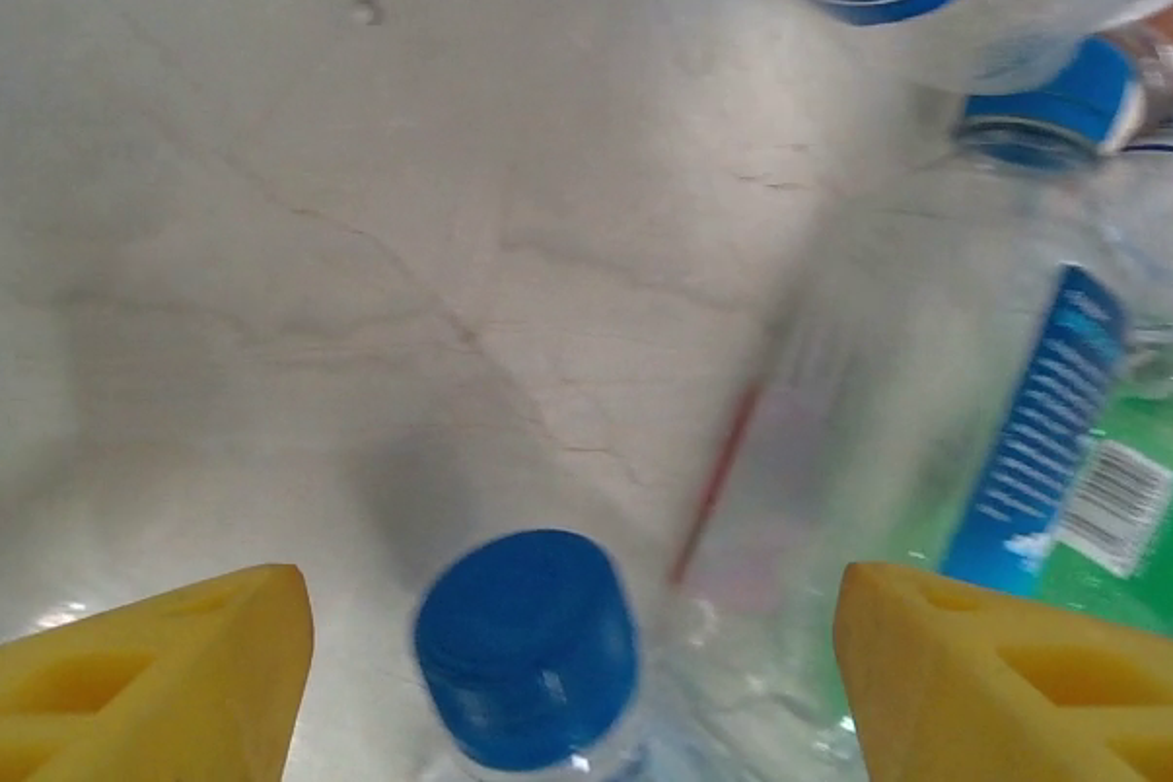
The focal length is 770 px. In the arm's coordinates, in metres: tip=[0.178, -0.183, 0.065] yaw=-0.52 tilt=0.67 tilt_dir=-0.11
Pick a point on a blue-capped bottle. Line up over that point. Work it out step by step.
Blue-capped bottle: pixel (975, 277)
Spot straight below the gripper: (404, 480)
Gap right in the picture ~ 0.102 m
Gap up in the picture ~ 0.031 m
Picture right, in the arm's axes = (cos(yaw), sin(yaw)) = (cos(-0.52), sin(-0.52)) = (0.868, -0.497)
Picture up, in the arm's axes = (-sin(yaw), cos(yaw)) = (0.497, 0.868)
Move = gap right * picture right + gap up * picture up = 0.102 * (0.868, -0.497) + 0.031 * (0.497, 0.868) = (0.104, -0.024) m
Target = tip + move = (0.178, -0.183) + (0.104, -0.024) = (0.282, -0.207) m
Distance to move = sqrt(0.104**2 + (-0.024)**2) = 0.107 m
Already lined up (within 0.02 m)? 0.107 >= 0.02, so no
